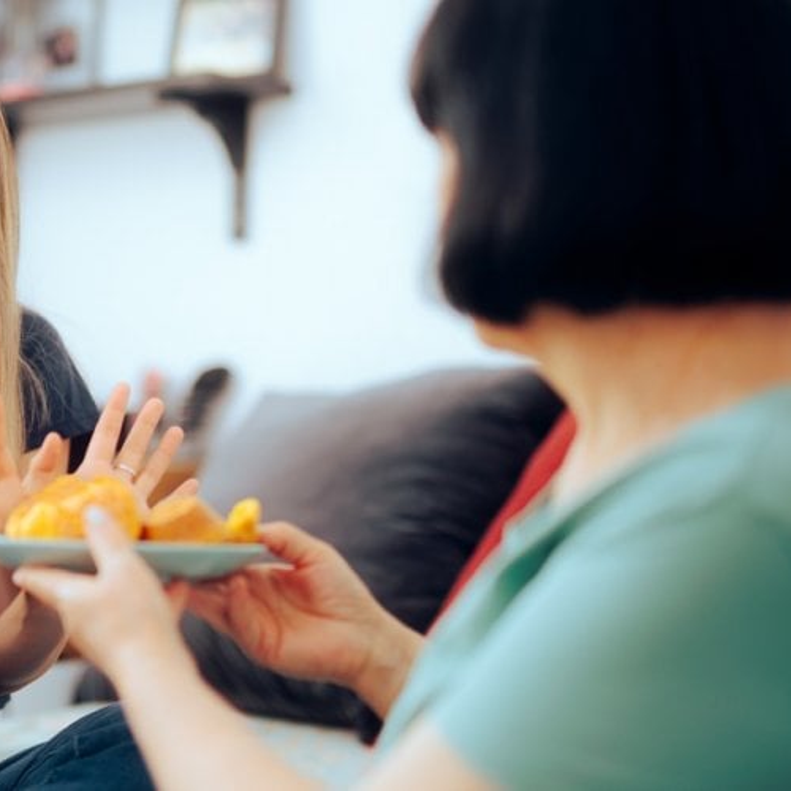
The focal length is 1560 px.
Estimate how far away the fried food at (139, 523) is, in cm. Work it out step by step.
Edges: (10, 513), (260, 518)
True size ~ 17.9 cm
Apparent size = sqrt((260 - 10)**2 + (518 - 513)**2) = 250 px
Distance = focal length * true size / apparent size = 1560 * 17.9 / 250 = 111.7 cm
